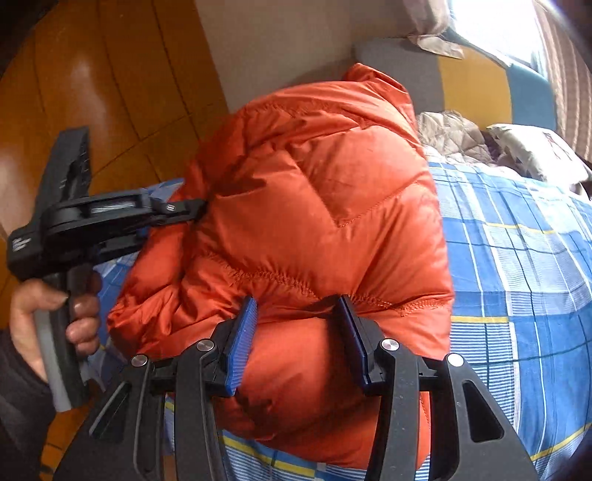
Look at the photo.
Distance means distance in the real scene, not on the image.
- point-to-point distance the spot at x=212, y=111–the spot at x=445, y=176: 55.7 in.
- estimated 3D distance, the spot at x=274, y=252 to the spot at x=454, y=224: 10.8 in.
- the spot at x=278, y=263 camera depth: 4.2 in.
